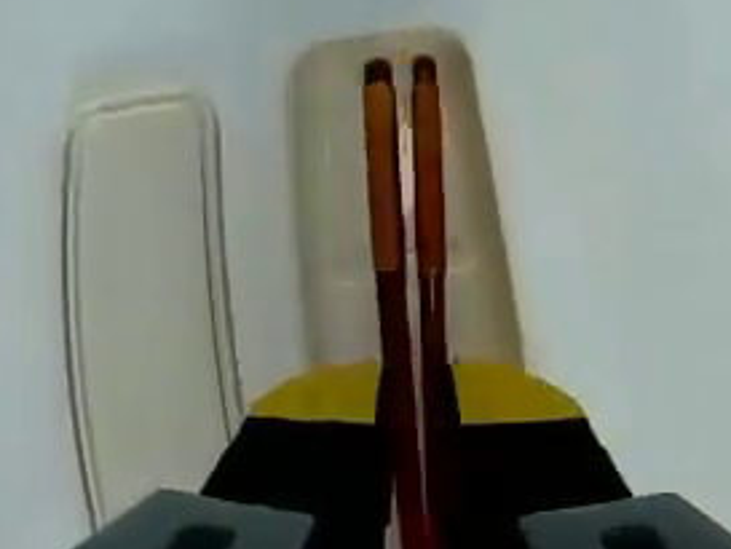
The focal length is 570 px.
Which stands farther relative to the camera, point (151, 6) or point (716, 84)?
point (151, 6)

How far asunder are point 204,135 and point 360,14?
2.53 inches

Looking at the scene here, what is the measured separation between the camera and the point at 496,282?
0.481 ft

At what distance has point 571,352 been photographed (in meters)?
0.15

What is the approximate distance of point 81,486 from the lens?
0.15 metres

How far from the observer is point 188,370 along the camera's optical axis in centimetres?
15.7

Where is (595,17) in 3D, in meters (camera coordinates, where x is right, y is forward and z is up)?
(0.078, 0.165, 0.083)

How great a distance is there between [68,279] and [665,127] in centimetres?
19.6

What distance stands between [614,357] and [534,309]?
2.8cm

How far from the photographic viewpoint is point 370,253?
0.502ft

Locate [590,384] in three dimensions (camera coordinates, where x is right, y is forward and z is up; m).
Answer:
(0.061, 0.149, -0.034)

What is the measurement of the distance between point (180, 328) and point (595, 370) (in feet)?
0.38

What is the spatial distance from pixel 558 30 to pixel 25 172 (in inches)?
7.48

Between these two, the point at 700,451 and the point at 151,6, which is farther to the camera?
the point at 151,6

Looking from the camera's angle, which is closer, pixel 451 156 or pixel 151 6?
pixel 451 156

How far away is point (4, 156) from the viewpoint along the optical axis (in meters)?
0.17

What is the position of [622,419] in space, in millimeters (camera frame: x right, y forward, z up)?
(70, 147, -45)

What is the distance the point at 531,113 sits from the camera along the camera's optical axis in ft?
0.53

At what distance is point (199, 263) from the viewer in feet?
0.53

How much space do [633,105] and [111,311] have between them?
6.87 inches

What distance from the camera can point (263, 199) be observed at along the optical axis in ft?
0.54
